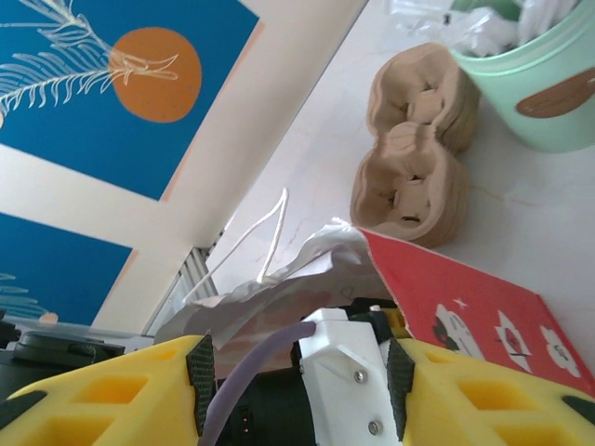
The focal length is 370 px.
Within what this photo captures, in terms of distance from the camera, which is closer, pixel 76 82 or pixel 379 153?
pixel 379 153

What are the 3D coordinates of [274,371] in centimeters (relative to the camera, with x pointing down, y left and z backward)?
(8.7, 1.2, -21.3)

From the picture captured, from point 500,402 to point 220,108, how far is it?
2.409ft

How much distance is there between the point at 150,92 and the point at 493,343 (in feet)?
2.170

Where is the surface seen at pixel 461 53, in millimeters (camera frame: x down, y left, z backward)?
(-129, -126, -274)

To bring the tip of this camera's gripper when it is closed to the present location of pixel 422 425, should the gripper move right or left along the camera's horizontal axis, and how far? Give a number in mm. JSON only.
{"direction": "right", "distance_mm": 24}

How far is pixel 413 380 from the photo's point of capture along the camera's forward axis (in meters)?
0.076

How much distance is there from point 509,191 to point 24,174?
742 mm

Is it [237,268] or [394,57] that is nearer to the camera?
[394,57]

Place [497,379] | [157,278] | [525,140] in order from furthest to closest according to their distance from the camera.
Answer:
1. [157,278]
2. [525,140]
3. [497,379]

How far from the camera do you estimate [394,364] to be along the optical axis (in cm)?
8.9

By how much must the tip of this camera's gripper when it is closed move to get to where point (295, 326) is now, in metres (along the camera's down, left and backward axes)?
(0.009, 0.002, -0.055)

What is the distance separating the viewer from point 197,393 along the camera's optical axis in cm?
8.3

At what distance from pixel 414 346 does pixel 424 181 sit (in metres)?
0.332

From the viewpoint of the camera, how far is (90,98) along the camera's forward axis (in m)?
0.619

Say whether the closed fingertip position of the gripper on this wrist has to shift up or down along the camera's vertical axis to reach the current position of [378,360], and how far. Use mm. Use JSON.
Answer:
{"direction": "down", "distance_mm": 24}

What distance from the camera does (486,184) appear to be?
1.287 ft

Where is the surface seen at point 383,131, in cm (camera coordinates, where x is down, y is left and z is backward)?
(-10.2, -9.8, -40.8)

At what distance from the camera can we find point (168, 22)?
615 millimetres

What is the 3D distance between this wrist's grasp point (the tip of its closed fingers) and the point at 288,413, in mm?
119

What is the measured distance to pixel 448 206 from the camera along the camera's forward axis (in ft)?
1.099

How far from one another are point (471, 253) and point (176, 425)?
1.225 ft

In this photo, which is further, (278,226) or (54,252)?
(54,252)

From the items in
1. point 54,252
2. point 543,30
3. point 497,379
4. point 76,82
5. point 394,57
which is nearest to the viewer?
point 497,379

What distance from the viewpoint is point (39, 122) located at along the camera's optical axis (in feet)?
1.981

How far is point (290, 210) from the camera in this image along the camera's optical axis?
2.079ft

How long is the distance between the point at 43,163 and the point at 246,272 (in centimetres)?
40.6
